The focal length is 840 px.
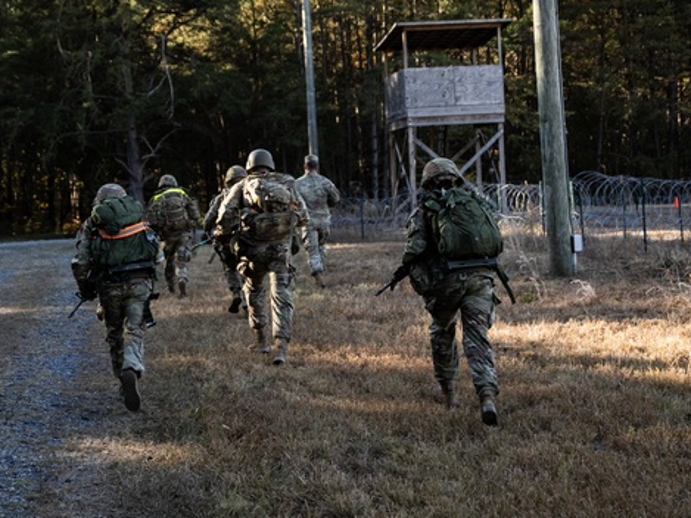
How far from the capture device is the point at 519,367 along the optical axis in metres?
8.01

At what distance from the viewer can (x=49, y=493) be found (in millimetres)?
4980

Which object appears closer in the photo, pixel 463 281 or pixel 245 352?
pixel 463 281

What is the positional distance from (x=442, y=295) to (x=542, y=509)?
2.41m

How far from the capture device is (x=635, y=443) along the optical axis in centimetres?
567

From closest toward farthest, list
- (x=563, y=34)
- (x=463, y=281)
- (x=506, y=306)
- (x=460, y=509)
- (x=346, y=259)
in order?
(x=460, y=509) → (x=463, y=281) → (x=506, y=306) → (x=346, y=259) → (x=563, y=34)

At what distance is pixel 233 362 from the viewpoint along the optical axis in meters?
8.51

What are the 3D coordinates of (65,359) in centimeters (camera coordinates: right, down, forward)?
(-311, 113, 905)

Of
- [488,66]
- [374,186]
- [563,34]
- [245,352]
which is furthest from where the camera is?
[563,34]

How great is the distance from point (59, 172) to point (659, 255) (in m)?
37.3

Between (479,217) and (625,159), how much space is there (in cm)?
4112

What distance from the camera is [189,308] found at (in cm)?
1241

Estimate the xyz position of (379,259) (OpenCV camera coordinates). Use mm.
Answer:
(637, -3, 17651)

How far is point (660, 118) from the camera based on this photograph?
44622 millimetres

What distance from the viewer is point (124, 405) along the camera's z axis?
707cm

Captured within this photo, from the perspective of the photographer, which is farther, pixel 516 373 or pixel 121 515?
pixel 516 373

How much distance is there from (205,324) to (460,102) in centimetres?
1478

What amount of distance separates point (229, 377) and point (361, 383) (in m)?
1.24

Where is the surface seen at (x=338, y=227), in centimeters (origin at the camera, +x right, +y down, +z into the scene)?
(-31, -104, 2737)

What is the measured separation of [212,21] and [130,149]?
6198 mm

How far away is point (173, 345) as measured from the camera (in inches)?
380

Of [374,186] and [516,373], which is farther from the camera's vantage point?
[374,186]

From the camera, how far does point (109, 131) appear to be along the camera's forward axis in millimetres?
31437
